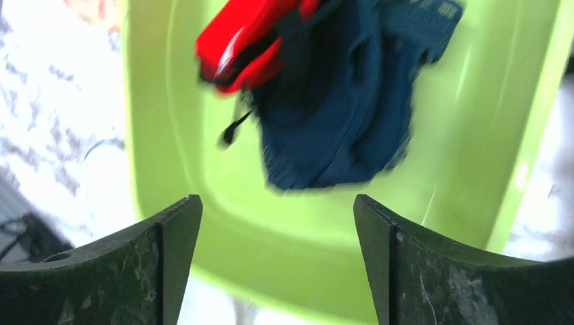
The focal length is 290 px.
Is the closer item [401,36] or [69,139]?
[401,36]

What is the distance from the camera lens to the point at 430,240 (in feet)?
0.280

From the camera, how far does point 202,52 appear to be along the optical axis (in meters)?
0.234

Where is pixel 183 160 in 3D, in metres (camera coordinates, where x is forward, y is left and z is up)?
(0.297, 0.107, 0.004)

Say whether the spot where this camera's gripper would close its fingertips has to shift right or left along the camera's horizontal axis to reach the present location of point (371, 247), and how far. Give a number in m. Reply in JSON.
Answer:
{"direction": "right", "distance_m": 0.041}

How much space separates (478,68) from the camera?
20.0 cm

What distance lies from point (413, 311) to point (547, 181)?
200 millimetres

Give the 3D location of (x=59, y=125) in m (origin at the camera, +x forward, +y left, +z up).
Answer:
(0.403, 0.320, 0.054)

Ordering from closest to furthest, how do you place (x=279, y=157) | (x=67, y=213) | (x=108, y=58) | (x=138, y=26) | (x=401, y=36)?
(x=401, y=36)
(x=279, y=157)
(x=138, y=26)
(x=108, y=58)
(x=67, y=213)

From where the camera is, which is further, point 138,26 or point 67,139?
point 67,139

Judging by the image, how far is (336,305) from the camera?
0.213 m

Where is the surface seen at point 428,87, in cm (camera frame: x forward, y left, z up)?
(22.3, -10.6, 5.9)

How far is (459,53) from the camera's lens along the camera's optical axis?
0.690 ft

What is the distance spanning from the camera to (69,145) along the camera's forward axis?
0.402 metres

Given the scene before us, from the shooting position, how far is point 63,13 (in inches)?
14.27

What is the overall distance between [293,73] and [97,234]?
0.390m

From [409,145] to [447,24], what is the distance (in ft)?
0.293

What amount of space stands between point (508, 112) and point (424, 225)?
0.111 metres

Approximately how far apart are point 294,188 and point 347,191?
80mm

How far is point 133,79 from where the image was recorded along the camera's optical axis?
0.240m

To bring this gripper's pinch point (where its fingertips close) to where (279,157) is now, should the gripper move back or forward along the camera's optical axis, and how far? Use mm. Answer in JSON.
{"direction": "forward", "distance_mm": 65}

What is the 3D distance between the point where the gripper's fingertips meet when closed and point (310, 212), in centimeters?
13.7

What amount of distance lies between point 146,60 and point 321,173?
182 millimetres

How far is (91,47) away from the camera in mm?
354

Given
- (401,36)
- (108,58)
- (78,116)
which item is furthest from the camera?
(78,116)

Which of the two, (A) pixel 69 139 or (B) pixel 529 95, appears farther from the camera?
(A) pixel 69 139

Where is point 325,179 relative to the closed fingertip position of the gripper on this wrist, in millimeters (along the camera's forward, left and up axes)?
(33, -29, 9)
